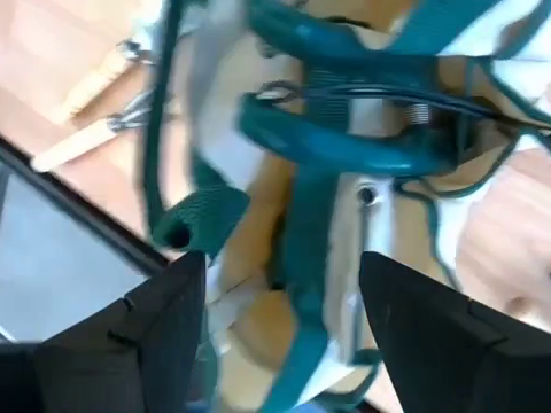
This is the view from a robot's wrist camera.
<question>Has the point at (311, 116) got more than 280 millimeters of space between it and the camera?</question>
<answer>No.</answer>
<question>Work out how far the point at (467, 375) is from the camera's viewpoint. Use mm. Roughly is fine. Just the number.</question>
<answer>64</answer>
<question>For the point at (113, 20) and the point at (460, 17), whose distance to the camera is larger?</question>
<answer>point at (113, 20)</answer>
<question>Tell me the distance from the camera to the point at (243, 350). Use mm. Roughly is fine. Just the number.</question>
<answer>155</answer>
